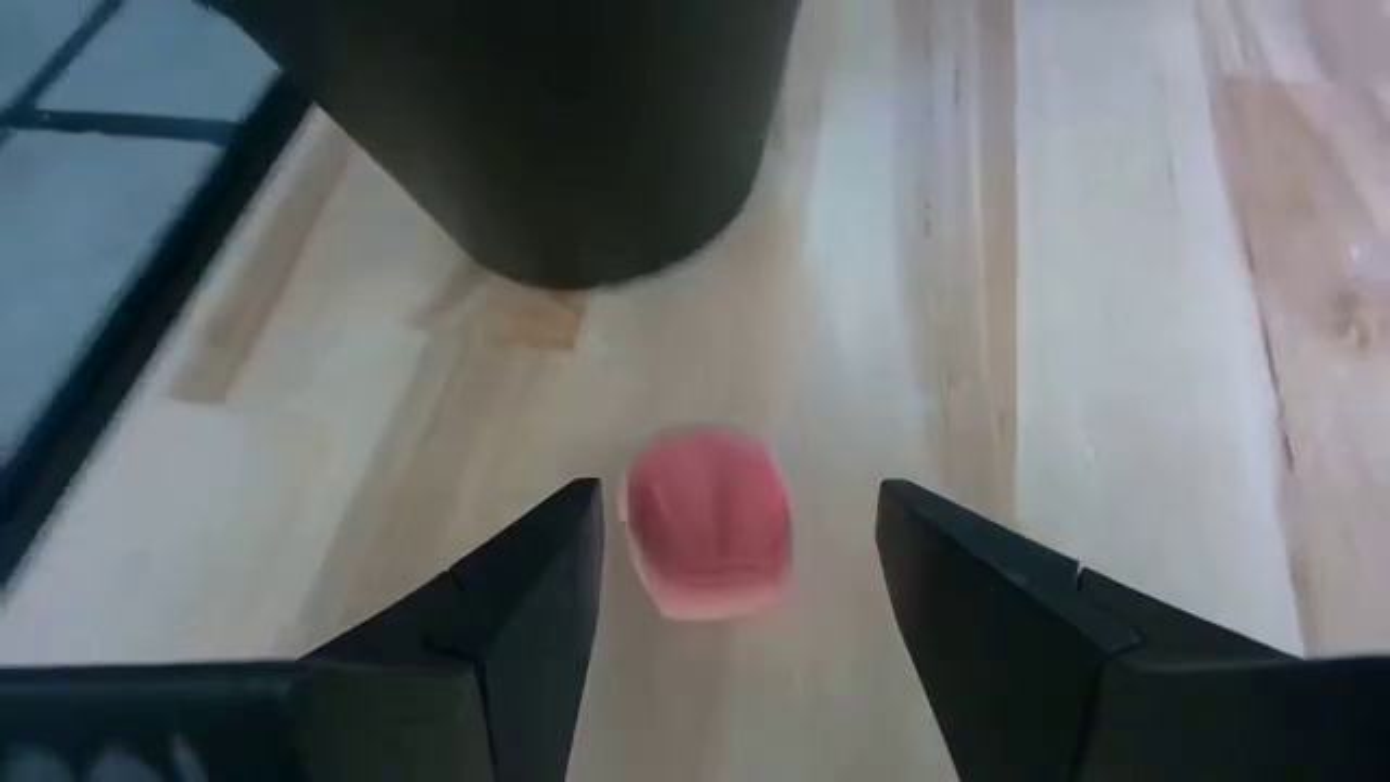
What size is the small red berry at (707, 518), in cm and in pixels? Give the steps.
Physical size ~ 3.2 cm
Opposite edges: (686, 433), (732, 616)
Apparent size = sqrt((732 - 686)**2 + (616 - 433)**2) = 189 px
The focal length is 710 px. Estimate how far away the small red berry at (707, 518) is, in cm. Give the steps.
Distance = focal length * physical size / apparent size = 710 * 3.2 / 189 = 12.0 cm
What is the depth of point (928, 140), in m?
0.172
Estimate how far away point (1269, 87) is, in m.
0.170
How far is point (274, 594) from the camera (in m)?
0.134
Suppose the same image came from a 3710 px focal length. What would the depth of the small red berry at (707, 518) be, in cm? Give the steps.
Distance = focal length * physical size / apparent size = 3710 * 3.2 / 189 = 62.8 cm
